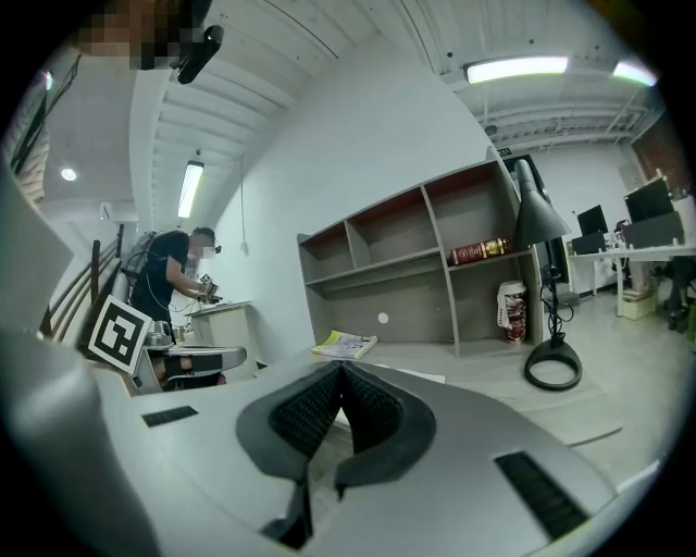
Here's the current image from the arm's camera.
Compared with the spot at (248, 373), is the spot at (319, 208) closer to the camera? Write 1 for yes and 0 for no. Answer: 1
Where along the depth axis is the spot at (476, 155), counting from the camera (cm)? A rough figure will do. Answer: Roughly 42 centimetres.
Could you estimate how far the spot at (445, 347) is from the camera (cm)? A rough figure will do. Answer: Roughly 50 centimetres from the viewpoint.
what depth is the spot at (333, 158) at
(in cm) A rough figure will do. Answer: 81 centimetres or so.
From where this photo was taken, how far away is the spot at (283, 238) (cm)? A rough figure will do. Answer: 111 centimetres or so.
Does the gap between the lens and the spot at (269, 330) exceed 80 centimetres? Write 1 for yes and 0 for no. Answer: 1
